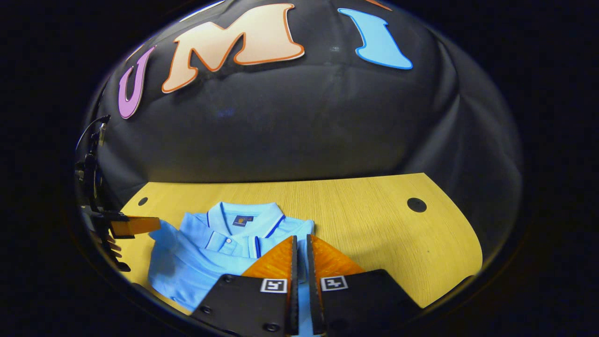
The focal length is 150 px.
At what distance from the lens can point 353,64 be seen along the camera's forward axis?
0.229 metres

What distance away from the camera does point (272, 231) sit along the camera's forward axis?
0.807ft

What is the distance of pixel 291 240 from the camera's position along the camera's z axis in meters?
0.127

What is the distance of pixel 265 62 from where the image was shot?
0.220 meters

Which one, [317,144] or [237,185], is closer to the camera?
[317,144]

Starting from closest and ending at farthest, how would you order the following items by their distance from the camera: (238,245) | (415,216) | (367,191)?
(238,245) < (415,216) < (367,191)

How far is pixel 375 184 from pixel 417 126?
0.240 meters

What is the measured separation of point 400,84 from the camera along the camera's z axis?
0.814ft

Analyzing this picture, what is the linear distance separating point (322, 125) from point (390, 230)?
280 millimetres

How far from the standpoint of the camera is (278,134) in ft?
1.039

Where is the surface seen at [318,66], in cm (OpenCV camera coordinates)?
(4.0, -24.8, 23.3)

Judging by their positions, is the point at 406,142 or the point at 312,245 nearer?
the point at 312,245

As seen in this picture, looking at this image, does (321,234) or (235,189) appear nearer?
(321,234)

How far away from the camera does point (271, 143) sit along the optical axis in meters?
0.329

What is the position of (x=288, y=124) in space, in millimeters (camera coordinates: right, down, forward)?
(-24, -116, 305)

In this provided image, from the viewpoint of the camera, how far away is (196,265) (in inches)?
6.22

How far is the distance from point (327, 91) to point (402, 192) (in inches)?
12.70

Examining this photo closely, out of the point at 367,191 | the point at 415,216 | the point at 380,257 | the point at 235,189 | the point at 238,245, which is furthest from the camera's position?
the point at 235,189

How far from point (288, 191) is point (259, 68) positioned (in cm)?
32.3

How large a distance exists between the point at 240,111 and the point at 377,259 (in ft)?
1.334

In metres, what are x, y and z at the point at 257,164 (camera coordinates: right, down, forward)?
(-0.105, -0.021, 0.359)

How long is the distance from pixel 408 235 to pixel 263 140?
378mm

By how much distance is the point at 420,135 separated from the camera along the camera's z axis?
33.7 cm
